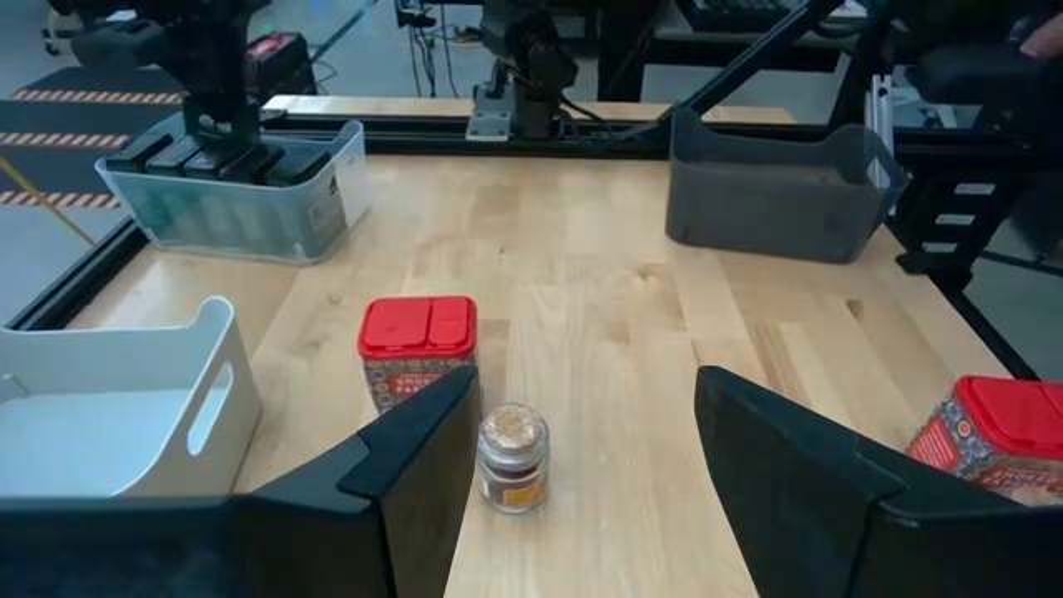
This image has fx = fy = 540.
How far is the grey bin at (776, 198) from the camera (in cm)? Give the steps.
Physical size ≈ 18.7 cm
Edges: (671, 178), (896, 198)
Size in pixels = sqrt((896 - 671)^2 + (198 - 178)^2) = 226 px
Depth = focal length * physical size / size in pixels = 540 * 18.7 / 226 = 44.7 cm
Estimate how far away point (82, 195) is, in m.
2.154
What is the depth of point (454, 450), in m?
0.083
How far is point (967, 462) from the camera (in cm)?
27.1
